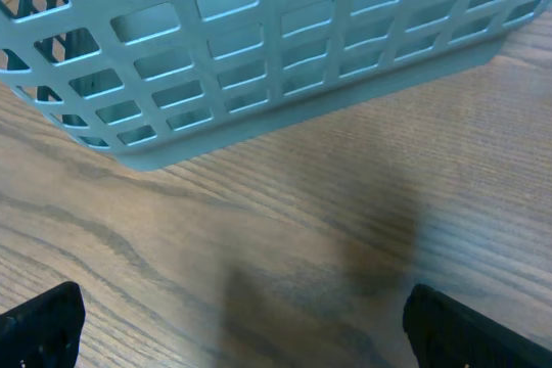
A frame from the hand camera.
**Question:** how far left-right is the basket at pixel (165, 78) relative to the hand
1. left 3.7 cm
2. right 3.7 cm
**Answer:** 1

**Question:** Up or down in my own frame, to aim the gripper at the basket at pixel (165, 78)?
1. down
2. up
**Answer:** 2

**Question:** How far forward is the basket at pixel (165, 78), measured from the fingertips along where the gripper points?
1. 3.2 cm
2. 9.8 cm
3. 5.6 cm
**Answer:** 2

